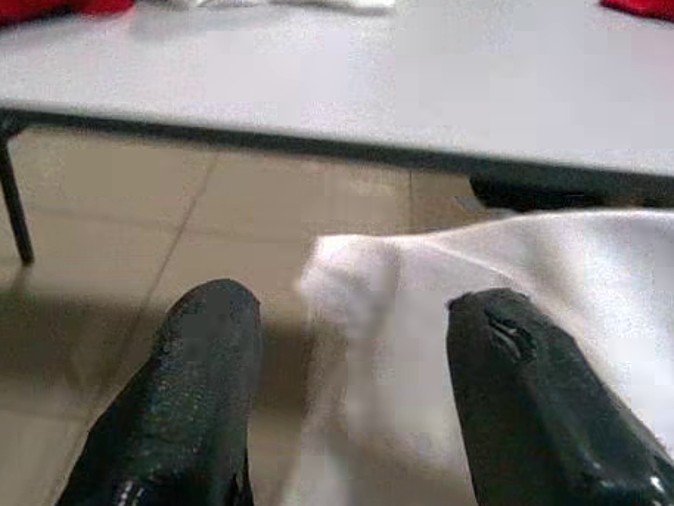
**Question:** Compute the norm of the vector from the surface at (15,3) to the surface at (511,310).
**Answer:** 490 millimetres

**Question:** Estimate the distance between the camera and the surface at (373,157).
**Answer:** 341 millimetres

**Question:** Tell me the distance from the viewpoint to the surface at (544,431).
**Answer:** 64 millimetres

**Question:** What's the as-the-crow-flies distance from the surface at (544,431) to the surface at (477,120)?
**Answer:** 315 millimetres

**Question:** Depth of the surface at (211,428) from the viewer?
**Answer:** 61 millimetres

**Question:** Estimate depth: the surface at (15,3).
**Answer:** 444 millimetres

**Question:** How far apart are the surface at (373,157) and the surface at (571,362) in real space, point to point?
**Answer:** 277 millimetres

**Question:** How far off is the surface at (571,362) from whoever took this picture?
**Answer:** 72 millimetres

